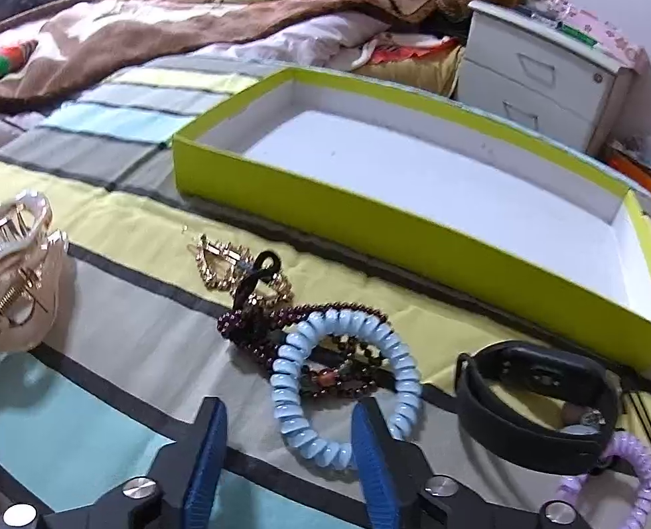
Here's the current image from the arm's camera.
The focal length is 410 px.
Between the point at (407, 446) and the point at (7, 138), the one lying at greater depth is the point at (7, 138).
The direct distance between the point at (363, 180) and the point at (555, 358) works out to 145 millimetres.
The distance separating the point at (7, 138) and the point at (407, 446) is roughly 569 millimetres.
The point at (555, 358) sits 135 millimetres from the camera.
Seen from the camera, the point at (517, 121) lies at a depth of 904 millimetres.
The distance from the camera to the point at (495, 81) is 902 millimetres.
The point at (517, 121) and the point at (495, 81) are 113 millimetres apart.
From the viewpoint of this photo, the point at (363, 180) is 235 millimetres away.
